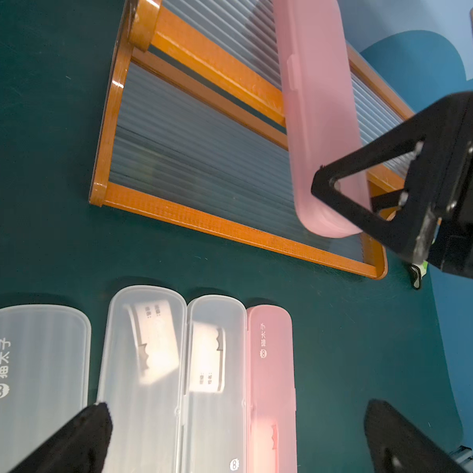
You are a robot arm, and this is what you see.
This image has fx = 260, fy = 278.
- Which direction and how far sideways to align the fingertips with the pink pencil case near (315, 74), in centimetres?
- 5.3 centimetres right
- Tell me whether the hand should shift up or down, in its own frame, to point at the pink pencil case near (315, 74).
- up
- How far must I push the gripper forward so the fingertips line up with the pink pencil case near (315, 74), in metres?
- around 0.155 metres
